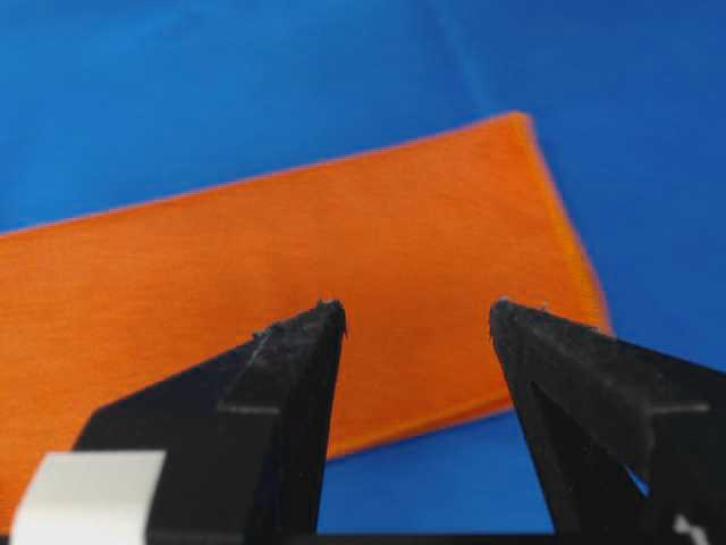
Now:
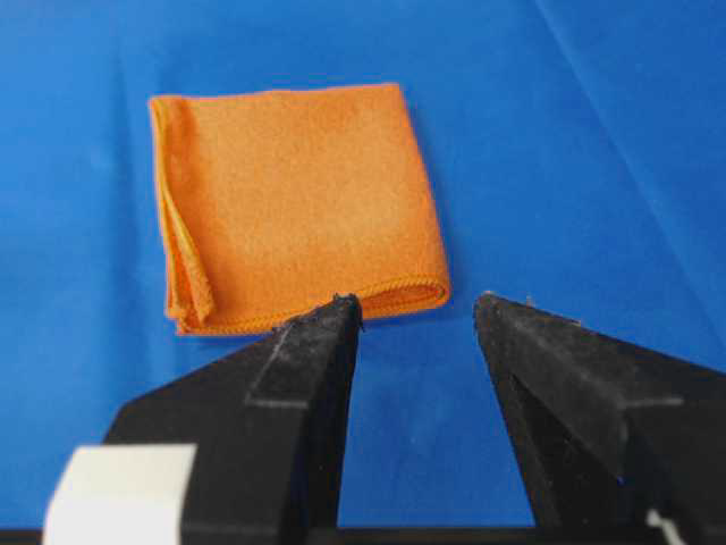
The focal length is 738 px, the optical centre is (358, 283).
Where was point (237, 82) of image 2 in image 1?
[86, 166]
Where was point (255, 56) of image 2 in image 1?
[108, 128]
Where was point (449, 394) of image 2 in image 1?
out of view
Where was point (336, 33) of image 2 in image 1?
[205, 89]
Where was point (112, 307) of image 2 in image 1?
out of view
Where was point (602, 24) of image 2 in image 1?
[518, 57]
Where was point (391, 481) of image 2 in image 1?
out of view
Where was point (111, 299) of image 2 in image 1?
out of view
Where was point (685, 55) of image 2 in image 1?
[614, 94]
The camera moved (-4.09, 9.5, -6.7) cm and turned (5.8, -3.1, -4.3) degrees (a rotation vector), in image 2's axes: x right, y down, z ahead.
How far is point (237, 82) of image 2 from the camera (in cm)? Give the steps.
Same point in image 1: (86, 166)
Lens distortion: small
Without the rotation = (86, 166) rotated by (-5.8, 3.1, 4.3) degrees = (140, 225)
Shift in y = 225 − 82 = 143 px
Pixels from centre = 225 − 283 = -58 px
Depth = (focal length × move down − pixels from centre × move ahead) ÷ shift = (738 × 9.5 − (-58) × (-6.7)) ÷ 143 = (7011 − 388.6) ÷ 143 = 6622.4 ÷ 143 = 46.3 cm
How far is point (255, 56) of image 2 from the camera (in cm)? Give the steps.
Same point in image 1: (108, 128)
Lens distortion: small
Without the rotation = (108, 128) rotated by (-5.8, 3.1, 4.3) degrees = (165, 190)
Shift in y = 190 − 56 = 134 px
Pixels from centre = 190 − 283 = -93 px
Depth = (focal length × move down − pixels from centre × move ahead) ÷ shift = (738 × 9.5 − (-93) × (-6.7)) ÷ 134 = (7011 − 623.1) ÷ 134 = 6387.9 ÷ 134 = 47.7 cm
